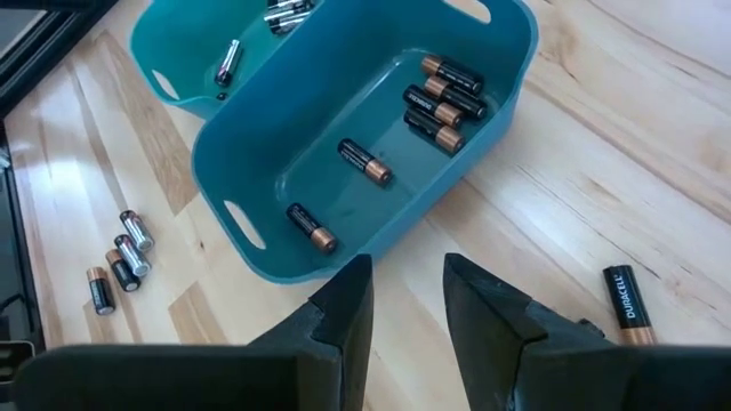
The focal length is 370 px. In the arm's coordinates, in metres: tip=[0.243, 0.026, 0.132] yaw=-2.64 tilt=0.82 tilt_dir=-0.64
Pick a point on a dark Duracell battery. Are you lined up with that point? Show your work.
Dark Duracell battery: at (448, 114)
Where the gripper would land if lowered vertically: (478, 315)
Error right in the image: about -0.004 m
Error up in the image: about 0.134 m
Image right, in the arm's axes = (cos(yaw), sin(yaw)) = (cos(-2.64), sin(-2.64)) = (-0.877, -0.481)
Image up, in the arm's axes = (-sin(yaw), cos(yaw)) = (0.481, -0.877)
Move = error right * image right + error up * image up = -0.004 * (-0.877, -0.481) + 0.134 * (0.481, -0.877) = (0.068, -0.116) m
Target = tip + move = (0.243, 0.026) + (0.068, -0.116) = (0.311, -0.090) m
Distance to move = sqrt(0.068^2 + (-0.116)^2) = 0.134 m
Lined up (within 0.02 m)? 0.134 >= 0.02, so no
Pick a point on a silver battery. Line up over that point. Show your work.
Silver battery: at (135, 258)
Where the gripper would land if lowered vertically: (478, 315)
Error right in the image: about -0.299 m
Error up in the image: about 0.058 m
Image right, in the arm's axes = (cos(yaw), sin(yaw)) = (cos(-2.64), sin(-2.64)) = (-0.877, -0.481)
Image up, in the arm's axes = (-sin(yaw), cos(yaw)) = (0.481, -0.877)
Move = error right * image right + error up * image up = -0.299 * (-0.877, -0.481) + 0.058 * (0.481, -0.877) = (0.290, 0.093) m
Target = tip + move = (0.243, 0.026) + (0.290, 0.093) = (0.533, 0.119) m
Distance to move = sqrt(0.290^2 + 0.093^2) = 0.305 m
Lined up before moving (within 0.02 m)? 0.305 >= 0.02, so no
